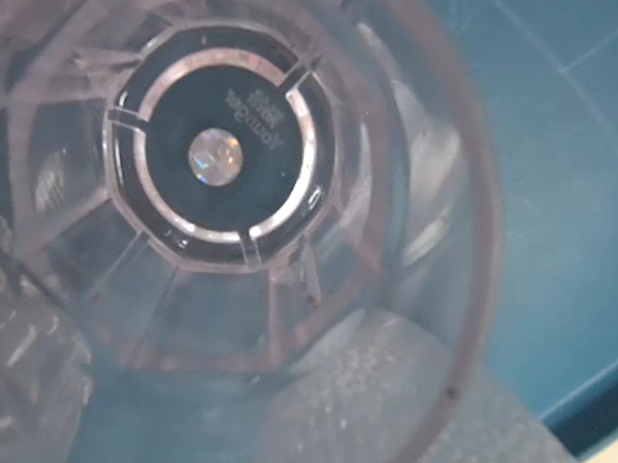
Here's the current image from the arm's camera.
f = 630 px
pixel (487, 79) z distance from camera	16.2 cm
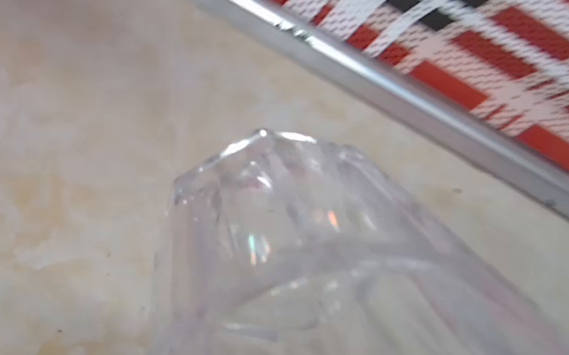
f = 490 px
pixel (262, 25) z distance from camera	38.6 cm
